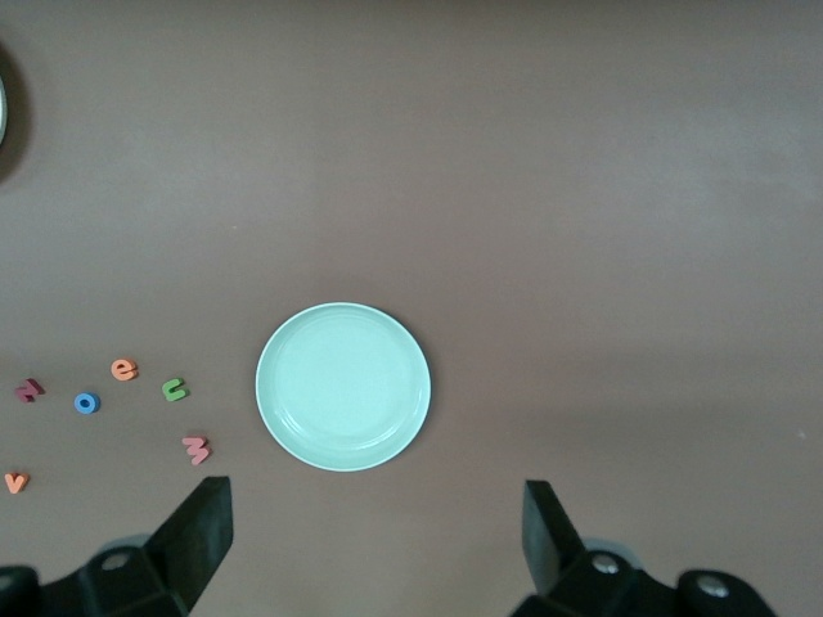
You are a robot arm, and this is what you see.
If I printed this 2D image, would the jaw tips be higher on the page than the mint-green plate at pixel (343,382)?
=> no
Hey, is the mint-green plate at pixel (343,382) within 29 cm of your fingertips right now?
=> no
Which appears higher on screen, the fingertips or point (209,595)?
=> the fingertips
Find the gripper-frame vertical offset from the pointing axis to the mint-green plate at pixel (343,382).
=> down 7.3 cm
